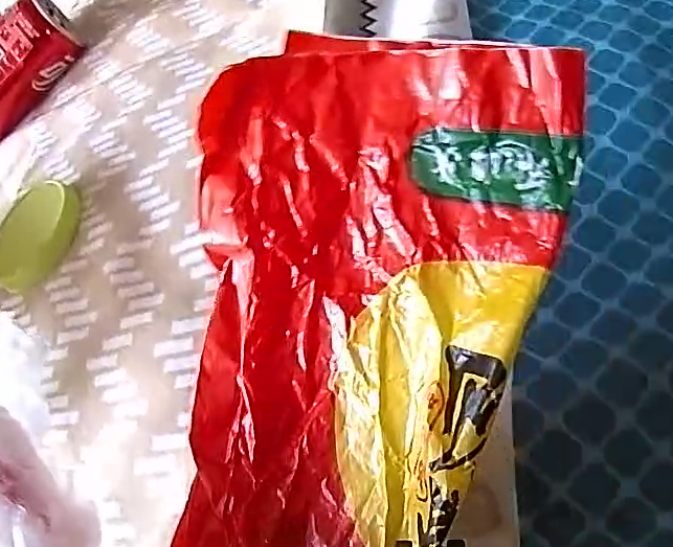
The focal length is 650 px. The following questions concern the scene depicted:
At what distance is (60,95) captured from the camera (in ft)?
1.175

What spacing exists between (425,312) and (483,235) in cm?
1.7

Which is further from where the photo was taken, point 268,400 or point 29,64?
point 29,64

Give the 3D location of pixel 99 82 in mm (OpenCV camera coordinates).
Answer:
(-135, -112, 340)

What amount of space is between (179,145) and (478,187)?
0.188m

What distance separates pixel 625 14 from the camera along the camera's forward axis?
19.8 cm

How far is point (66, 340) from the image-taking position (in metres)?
0.241

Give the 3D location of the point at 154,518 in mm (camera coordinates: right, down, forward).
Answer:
(-58, 72, 182)

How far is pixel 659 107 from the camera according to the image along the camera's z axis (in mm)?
177

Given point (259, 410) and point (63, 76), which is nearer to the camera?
point (259, 410)

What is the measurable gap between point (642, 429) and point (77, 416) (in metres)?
0.187

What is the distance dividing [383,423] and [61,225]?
206mm

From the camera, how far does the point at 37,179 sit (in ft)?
1.039

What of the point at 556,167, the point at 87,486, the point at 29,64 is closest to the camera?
the point at 556,167

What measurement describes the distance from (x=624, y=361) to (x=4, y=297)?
0.264 meters

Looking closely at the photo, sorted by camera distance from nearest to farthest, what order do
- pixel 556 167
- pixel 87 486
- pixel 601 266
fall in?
1. pixel 556 167
2. pixel 601 266
3. pixel 87 486

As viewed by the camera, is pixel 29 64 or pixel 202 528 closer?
pixel 202 528

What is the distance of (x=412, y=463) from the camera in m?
0.115

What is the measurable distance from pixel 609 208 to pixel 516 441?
7.3cm

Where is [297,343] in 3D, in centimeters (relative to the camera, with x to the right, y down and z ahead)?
(-0.8, 1.4, 13.4)

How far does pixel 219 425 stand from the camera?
142 mm

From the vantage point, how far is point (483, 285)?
11.1cm

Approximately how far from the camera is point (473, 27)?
0.223 metres
